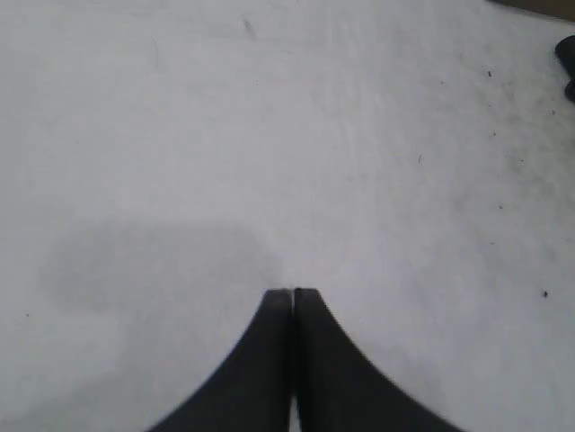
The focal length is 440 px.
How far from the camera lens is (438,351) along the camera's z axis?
19.1 centimetres

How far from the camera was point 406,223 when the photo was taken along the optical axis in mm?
222

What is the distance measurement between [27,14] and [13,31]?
1.3cm

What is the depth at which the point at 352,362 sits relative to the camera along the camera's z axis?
0.080m

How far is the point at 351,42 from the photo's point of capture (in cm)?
27.9

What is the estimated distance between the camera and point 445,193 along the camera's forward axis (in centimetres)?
23.9

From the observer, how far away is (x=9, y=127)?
18.5 cm

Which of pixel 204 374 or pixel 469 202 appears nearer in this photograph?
pixel 204 374

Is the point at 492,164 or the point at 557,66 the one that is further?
the point at 557,66

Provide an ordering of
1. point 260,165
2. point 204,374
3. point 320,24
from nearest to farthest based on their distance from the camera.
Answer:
1. point 204,374
2. point 260,165
3. point 320,24

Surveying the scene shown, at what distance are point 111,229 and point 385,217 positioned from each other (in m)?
0.126

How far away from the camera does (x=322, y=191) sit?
0.216 m

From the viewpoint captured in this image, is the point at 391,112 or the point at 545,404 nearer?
the point at 545,404

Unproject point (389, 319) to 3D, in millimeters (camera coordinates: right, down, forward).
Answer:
(43, 52, 191)

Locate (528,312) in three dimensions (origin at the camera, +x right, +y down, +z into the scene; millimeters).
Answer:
(115, 55, 215)

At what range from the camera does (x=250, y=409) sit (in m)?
0.066

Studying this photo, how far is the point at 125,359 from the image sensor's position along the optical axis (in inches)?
6.08

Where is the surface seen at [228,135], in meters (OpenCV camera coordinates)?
(-0.029, -0.030, 0.216)

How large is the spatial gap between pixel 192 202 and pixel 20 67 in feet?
0.329

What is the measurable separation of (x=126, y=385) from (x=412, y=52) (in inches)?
9.92

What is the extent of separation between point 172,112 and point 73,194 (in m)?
0.061

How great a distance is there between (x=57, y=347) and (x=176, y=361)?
3.9 cm

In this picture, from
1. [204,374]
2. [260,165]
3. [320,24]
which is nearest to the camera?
[204,374]
